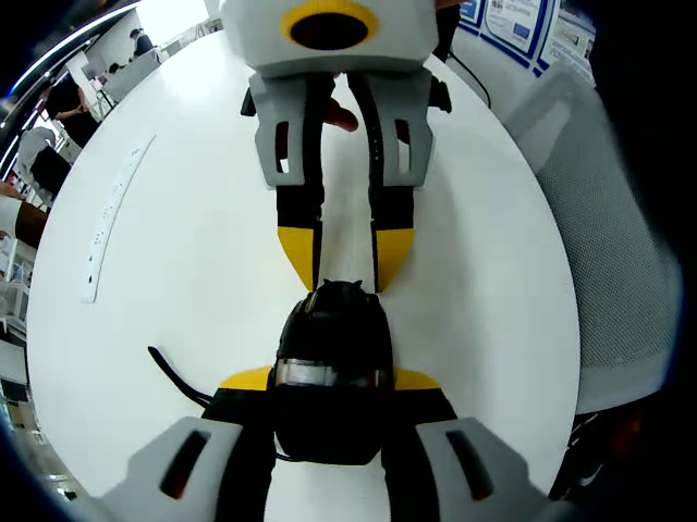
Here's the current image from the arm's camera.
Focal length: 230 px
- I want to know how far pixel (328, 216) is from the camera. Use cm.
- Looks like 17.9 cm.
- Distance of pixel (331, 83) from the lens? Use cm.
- About 9.5 cm from the camera.
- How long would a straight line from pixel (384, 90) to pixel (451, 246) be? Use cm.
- Just about 13.1 cm.
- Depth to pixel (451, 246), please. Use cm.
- Roughly 16.9 cm.
